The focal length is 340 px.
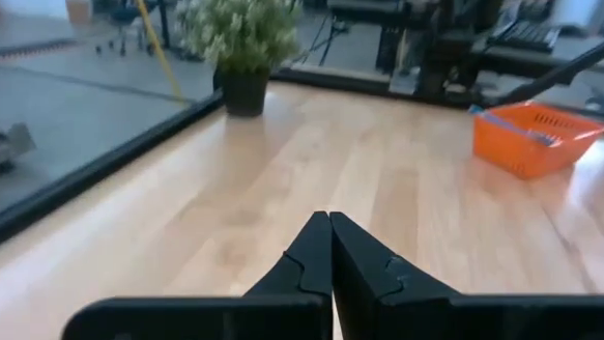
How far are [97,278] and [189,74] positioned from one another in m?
3.548

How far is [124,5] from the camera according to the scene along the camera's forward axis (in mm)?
4148

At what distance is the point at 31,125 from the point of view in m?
2.406

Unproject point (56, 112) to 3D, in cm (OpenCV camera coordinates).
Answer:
(-196.8, -46.1, 265.0)

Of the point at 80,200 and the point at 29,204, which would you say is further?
the point at 80,200

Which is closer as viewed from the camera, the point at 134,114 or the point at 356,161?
the point at 356,161

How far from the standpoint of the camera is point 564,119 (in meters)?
0.506

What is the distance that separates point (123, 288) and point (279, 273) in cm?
24.3

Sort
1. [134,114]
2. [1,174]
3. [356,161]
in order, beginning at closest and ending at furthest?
[356,161]
[1,174]
[134,114]

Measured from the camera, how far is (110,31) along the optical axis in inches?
169.27

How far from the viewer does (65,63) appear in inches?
150.78

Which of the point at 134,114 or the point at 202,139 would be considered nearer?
the point at 202,139

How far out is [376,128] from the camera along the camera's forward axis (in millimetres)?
558

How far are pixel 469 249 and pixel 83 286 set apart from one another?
0.335m

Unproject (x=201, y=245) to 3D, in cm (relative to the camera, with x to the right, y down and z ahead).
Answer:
(-9.1, 6.8, 30.3)

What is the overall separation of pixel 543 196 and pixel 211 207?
1.286 feet

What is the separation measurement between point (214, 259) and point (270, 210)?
0.274ft

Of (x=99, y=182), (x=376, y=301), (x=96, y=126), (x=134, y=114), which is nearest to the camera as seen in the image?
(x=376, y=301)

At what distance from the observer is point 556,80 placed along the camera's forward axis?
596mm

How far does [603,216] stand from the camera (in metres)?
0.377

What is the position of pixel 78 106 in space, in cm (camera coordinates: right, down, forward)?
(-188.0, -53.5, 278.2)

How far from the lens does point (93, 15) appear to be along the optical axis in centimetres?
421.6

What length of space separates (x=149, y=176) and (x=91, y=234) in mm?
105
